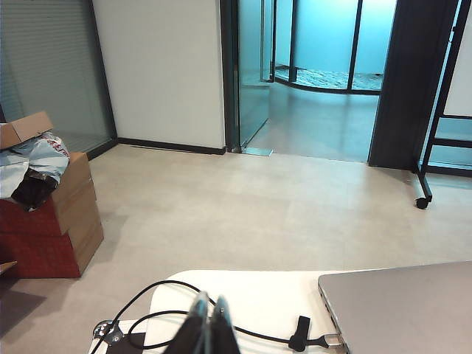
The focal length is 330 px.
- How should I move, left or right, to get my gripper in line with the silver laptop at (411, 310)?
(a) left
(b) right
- b
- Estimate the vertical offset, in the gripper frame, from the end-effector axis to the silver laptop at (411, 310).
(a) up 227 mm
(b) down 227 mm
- b
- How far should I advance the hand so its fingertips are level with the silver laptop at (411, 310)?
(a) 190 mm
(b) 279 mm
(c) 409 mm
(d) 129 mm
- a
